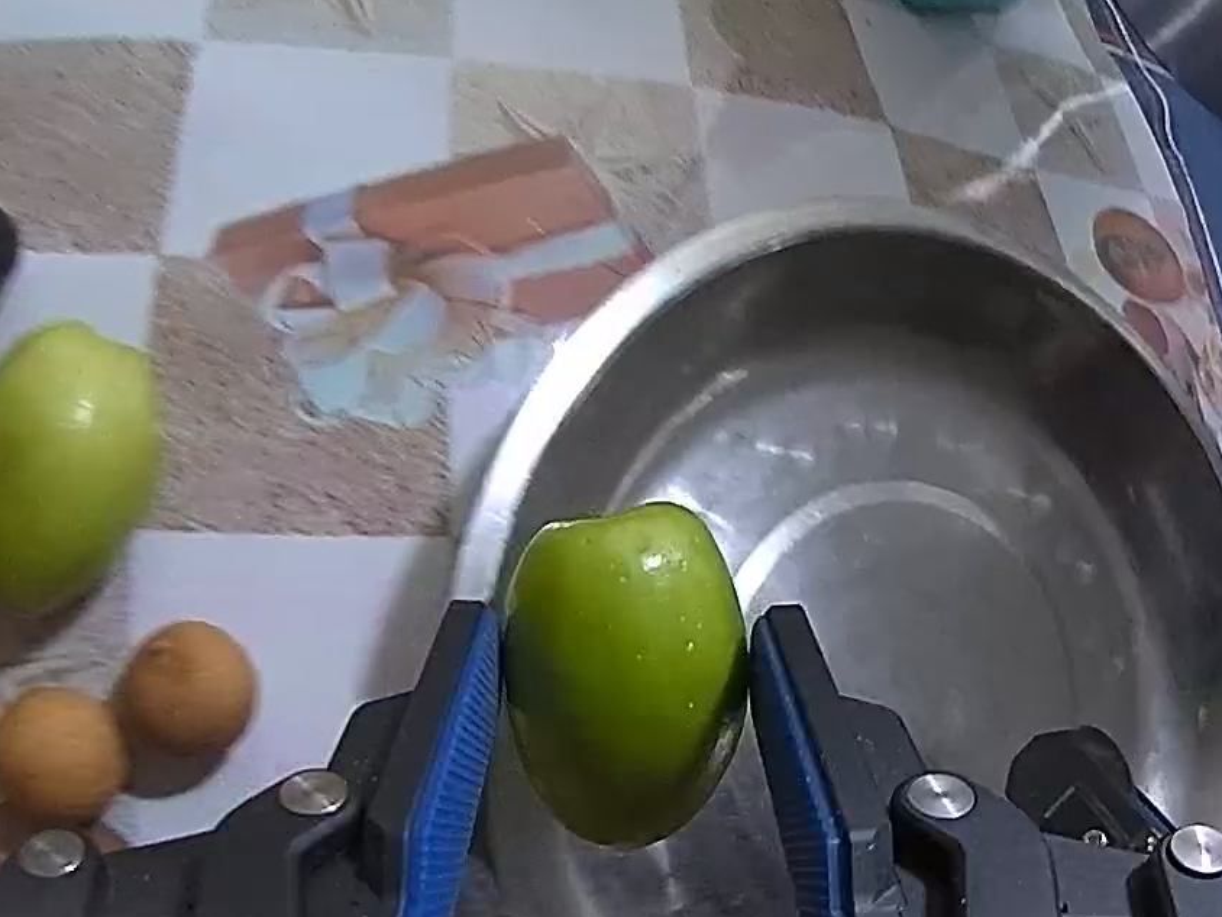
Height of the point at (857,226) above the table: 32 mm
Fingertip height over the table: 48 mm
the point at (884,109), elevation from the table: 0 mm
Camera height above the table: 176 mm
